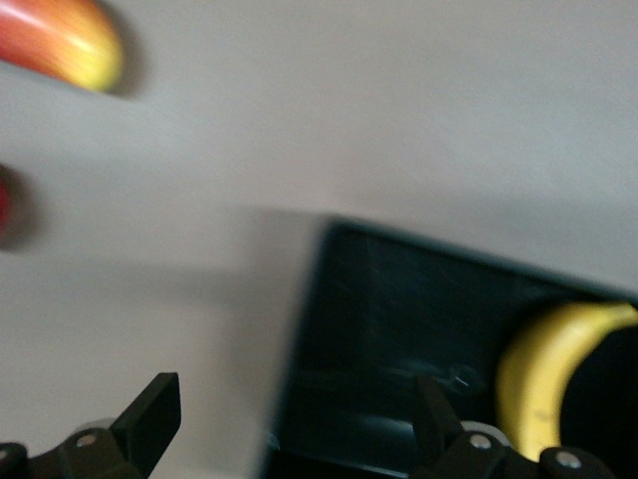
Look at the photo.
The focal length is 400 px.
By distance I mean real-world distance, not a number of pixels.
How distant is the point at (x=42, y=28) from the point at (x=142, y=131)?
0.084 metres

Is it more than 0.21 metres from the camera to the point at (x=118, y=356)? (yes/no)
yes

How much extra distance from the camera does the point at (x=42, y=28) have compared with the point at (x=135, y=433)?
0.129 metres

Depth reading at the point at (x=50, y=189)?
0.316 metres

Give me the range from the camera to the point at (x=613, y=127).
0.305 metres

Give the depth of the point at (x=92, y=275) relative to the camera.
0.329 metres

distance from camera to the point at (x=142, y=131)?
0.307 metres

